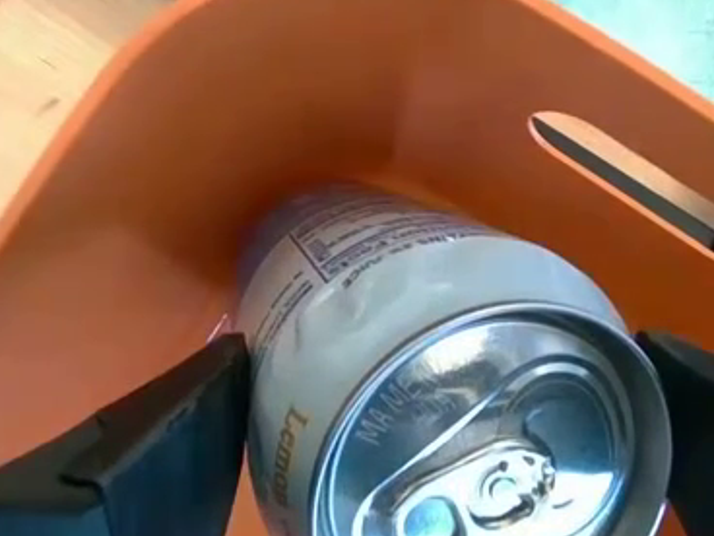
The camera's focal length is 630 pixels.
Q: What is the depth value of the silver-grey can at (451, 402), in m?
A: roughly 0.082 m
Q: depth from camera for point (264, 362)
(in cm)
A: roughly 9.5 cm
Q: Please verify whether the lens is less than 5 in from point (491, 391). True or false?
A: true
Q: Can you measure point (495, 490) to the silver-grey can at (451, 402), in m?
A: roughly 0.016 m
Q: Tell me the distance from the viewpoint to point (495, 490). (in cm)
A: roughly 8.7 cm
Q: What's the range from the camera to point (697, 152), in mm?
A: roughly 106 mm
